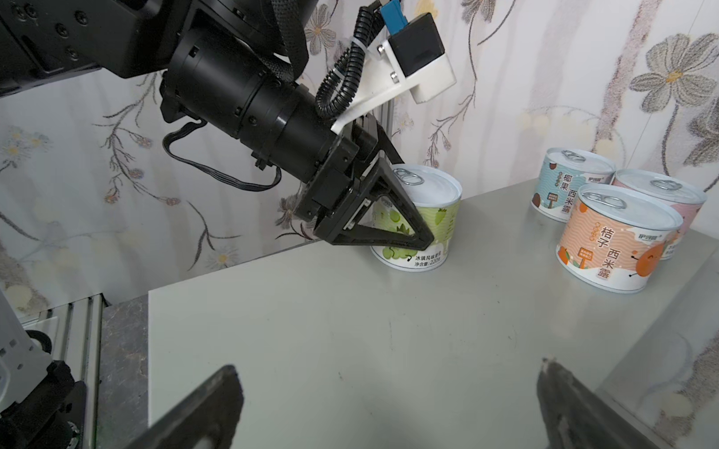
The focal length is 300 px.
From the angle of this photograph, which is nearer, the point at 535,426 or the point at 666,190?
the point at 535,426

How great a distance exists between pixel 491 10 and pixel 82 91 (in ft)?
2.505

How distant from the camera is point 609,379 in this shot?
0.182 metres

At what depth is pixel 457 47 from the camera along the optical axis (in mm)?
651

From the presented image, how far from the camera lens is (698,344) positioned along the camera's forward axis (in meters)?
0.424

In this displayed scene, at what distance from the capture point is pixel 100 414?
20.35 inches

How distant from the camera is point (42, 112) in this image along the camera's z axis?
1.793ft

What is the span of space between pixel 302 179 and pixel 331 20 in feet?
2.089

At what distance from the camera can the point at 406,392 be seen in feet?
0.566

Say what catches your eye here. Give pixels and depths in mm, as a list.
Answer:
- green tin [427,189]: 246 mm

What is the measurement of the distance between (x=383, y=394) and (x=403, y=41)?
7.86 inches

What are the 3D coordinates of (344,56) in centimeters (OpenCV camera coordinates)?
(-0.9, -10.6, 19.8)

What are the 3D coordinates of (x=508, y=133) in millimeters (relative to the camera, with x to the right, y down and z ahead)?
(319, -183, 606)

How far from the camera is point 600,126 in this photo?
46.6 cm

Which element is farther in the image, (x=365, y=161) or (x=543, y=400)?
(x=365, y=161)

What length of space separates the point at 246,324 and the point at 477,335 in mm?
156

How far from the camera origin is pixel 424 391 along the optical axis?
0.565 ft

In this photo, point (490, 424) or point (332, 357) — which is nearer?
point (490, 424)
